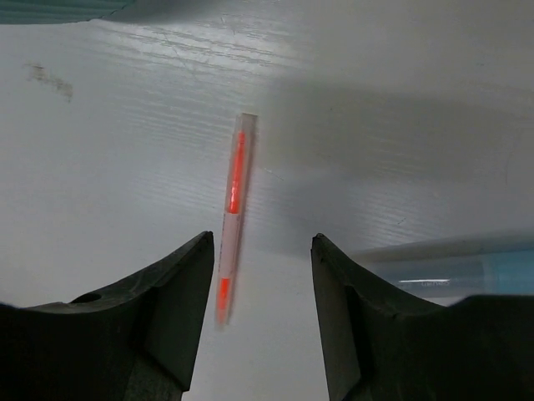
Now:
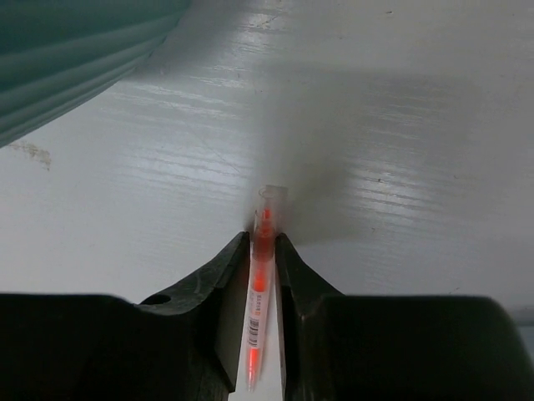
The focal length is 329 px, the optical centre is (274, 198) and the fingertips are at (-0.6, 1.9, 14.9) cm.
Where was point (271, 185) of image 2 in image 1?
[246, 113]
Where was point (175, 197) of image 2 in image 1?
[174, 128]
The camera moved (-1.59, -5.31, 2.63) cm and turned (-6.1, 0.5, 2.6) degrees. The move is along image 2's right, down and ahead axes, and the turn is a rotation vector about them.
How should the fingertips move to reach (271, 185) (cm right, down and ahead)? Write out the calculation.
Match in image 1: (246, 113)
Lens distortion: small
With the camera's turn undone = (246, 113) rotated by (6.1, -0.5, -2.6) degrees = (237, 76)
Parallax in y = 76 - 185 = -109 px
Pixels from centre = 76 - 198 = -122 px
Depth = (focal length * move down - pixels from centre * move ahead) / parallax = (329 * (-5.31) - (-122) * 2.63) / (-109) = (-1746.99 - (-320.86)) / (-109) = -1426.13 / (-109) = 13.1 cm
Right of the camera = (x - centre x) * depth / focal length = (271 - 274) * 13.1 / 329 = -0.1 cm
Down from the camera = (y - centre y) * depth / focal length = (185 - 198) * 13.1 / 329 = -0.5 cm
Offset = (right, down, depth) - fingertips = (-0.1, -0.5, 13.1) - (-0.6, 1.9, 14.9) = (0.5, -2.4, -1.8) cm
Between the fingers? no
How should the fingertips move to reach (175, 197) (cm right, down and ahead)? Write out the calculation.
Match in image 1: (174, 128)
Lens distortion: small
With the camera's turn undone = (174, 128) rotated by (6.1, -0.5, -2.6) degrees = (164, 95)
Parallax in y = 95 - 197 = -102 px
Pixels from centre = 95 - 198 = -103 px
Depth = (focal length * move down - pixels from centre * move ahead) / parallax = (329 * (-5.31) - (-103) * 2.63) / (-102) = (-1746.99 - (-270.89)) / (-102) = -1476.1 / (-102) = 14.5 cm
Right of the camera = (x - centre x) * depth / focal length = (175 - 274) * 14.5 / 329 = -4.4 cm
Down from the camera = (y - centre y) * depth / focal length = (197 - 198) * 14.5 / 329 = 0.0 cm
Offset = (right, down, depth) - fingertips = (-4.4, 0.0, 14.5) - (-0.6, 1.9, 14.9) = (-3.8, -1.9, -0.4) cm
Between the fingers? maybe
